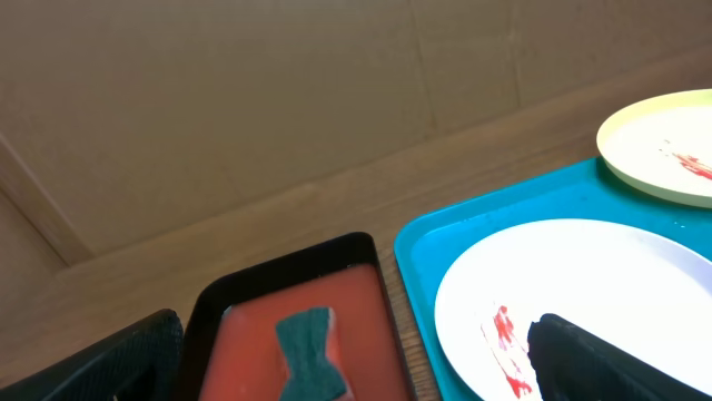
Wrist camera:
Q1. Need depth of the tray at (580,193) from the camera. Roughly is fine. Spell it out.
A1. fifteen inches

Q2. How far do the fingertips need to slide left or right to match up with the yellow-green plate at (653,139)? Roughly is fine. Spell it out.
A2. twelve inches right

Q3. Robot self-check: advance 8 inches in gripper direction; still short of the yellow-green plate at (653,139)? Reply YES or NO.
A3. YES

Q4. Measure the sideways offset of the white plate at (590,271) from the jaws. Roughly is fine. Spell it out.
A4. seven inches right

Q5. How far should the end effector advance along its axis to be level with the white plate at (590,271)? Roughly is fine. Spell it out.
A5. six inches

Q6. The tray at (580,193) — left of the gripper or not? Reply YES or NO.
A6. NO

